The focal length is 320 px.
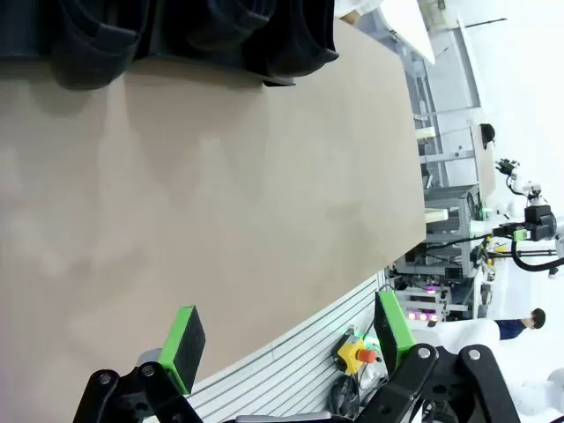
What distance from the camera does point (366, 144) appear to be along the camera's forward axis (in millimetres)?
680

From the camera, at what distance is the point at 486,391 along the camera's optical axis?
72mm

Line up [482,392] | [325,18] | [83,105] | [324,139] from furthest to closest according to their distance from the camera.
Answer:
[324,139] → [325,18] → [83,105] → [482,392]

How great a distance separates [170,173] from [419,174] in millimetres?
810

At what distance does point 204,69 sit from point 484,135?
8.764 ft

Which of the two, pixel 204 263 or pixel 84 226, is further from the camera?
pixel 204 263

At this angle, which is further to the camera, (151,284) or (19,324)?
(151,284)

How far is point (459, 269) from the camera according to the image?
233.5 centimetres

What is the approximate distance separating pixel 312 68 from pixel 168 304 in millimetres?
313

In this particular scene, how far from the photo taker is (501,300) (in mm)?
2210

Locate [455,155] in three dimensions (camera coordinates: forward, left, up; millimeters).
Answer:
(2285, -1393, 489)

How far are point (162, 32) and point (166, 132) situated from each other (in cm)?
11.7

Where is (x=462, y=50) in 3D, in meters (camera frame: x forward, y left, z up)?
(3.042, -2.159, 1.982)

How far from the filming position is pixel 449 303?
2.46 m

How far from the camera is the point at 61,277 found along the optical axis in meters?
0.25

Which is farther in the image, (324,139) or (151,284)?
(324,139)

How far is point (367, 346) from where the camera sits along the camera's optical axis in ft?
2.81

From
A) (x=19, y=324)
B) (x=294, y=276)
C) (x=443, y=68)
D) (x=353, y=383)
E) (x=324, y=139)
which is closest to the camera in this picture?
(x=19, y=324)

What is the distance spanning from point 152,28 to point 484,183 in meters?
2.58

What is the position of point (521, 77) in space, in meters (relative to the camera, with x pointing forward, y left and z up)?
(2.534, -2.596, 1.509)

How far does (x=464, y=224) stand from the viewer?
7.098 feet

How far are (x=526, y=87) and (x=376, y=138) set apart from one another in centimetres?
322.6

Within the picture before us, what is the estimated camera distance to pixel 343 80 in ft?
2.05
